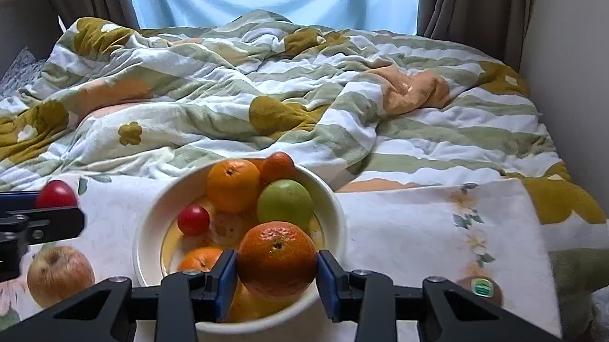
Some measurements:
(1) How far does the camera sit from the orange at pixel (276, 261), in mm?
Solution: Close to 123 millimeters.
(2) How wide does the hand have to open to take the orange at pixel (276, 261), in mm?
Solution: My estimate is 31 millimeters.
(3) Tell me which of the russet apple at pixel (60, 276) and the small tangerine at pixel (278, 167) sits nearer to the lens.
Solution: The nearer one is the russet apple.
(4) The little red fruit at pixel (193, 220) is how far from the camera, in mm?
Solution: Its depth is about 322 millimeters.
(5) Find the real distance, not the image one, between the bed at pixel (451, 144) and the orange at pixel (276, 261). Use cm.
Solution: Roughly 69.4 centimeters.
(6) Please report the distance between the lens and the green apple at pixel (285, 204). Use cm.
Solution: Estimated at 29.8 centimeters.
